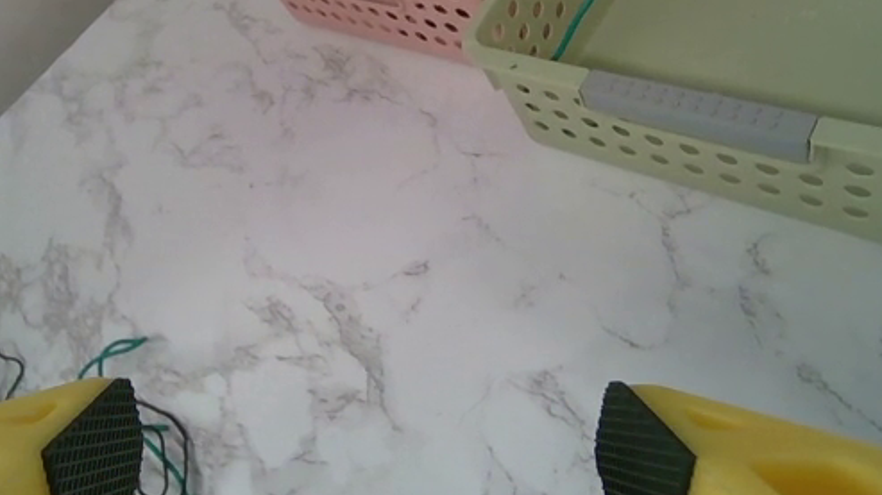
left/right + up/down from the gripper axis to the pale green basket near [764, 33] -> 19.2 cm right, 2.8 cm down
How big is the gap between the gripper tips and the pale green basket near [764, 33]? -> 32.9 cm
